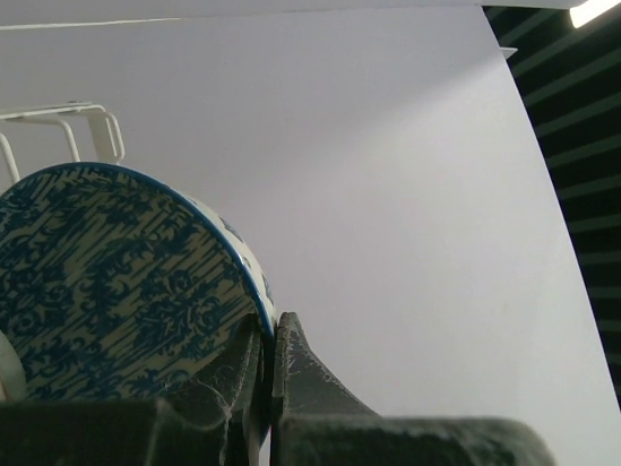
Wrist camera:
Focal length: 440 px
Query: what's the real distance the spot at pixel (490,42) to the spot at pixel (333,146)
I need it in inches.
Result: 16.0 in.
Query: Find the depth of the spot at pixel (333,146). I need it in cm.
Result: 65.5 cm.
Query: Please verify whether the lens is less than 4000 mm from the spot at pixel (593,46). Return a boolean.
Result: True
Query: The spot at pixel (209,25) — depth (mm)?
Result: 618 mm.
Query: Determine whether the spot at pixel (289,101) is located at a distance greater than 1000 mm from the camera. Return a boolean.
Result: False
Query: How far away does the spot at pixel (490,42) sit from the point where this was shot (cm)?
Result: 82.1 cm.
